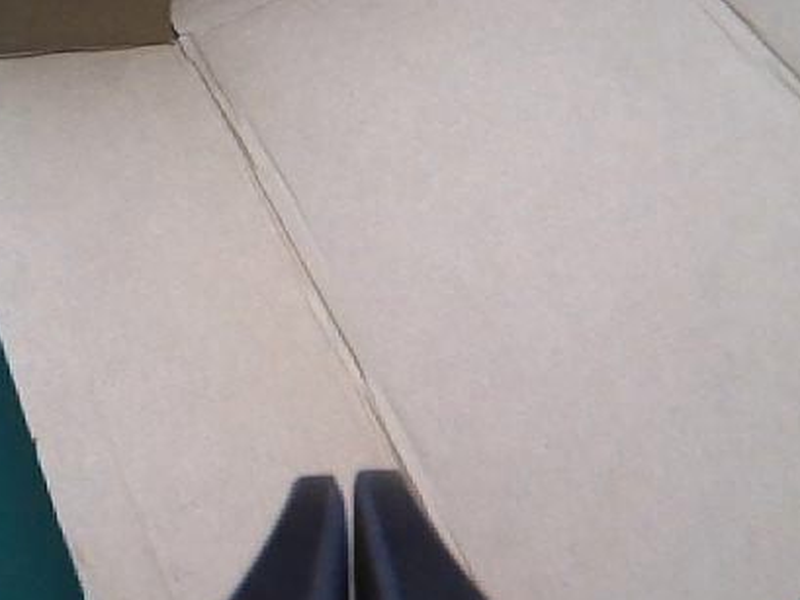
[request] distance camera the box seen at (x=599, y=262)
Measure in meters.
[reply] Close to 0.309 m.
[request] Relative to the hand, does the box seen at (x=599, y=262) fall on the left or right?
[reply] Easy: right.
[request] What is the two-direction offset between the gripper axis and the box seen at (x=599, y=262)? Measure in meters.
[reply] Go 0.084 m right and 0.029 m down.
